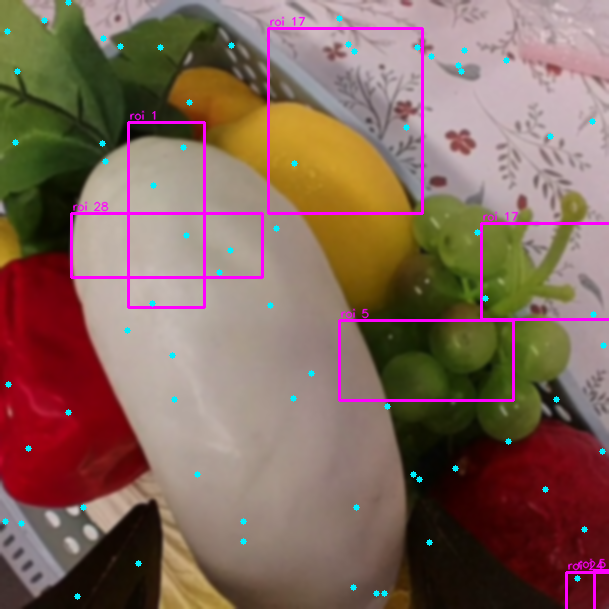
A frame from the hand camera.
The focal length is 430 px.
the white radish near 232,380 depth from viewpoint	7 cm.
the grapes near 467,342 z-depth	10 cm.
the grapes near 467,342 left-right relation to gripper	Right.
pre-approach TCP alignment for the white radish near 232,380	Left 1 cm / up 5 cm.
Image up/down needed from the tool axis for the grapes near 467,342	Up.
